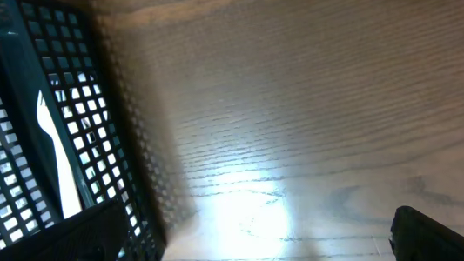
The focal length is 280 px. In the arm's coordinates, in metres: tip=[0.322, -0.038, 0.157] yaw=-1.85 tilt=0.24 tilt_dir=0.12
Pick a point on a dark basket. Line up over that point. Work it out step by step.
Dark basket: pixel (37, 47)
Going straight down, the gripper lands at: (275, 121)
Offset right in the picture ≈ -0.161 m
Offset up in the picture ≈ 0.064 m
Picture right, in the arm's axes = (cos(yaw), sin(yaw)) = (cos(-1.85), sin(-1.85)) = (-0.276, -0.961)
Picture up, in the arm's axes = (-sin(yaw), cos(yaw)) = (0.961, -0.276)
Move = offset right × picture right + offset up × picture up = -0.161 × (-0.276, -0.961) + 0.064 × (0.961, -0.276) = (0.106, 0.137) m
New position = tip + move = (0.322, -0.038) + (0.106, 0.137) = (0.428, 0.099) m
Length of the move = √(0.106² + 0.137²) = 0.173 m
Already lined up (within 0.02 m)? 0.173 ≥ 0.02, so no
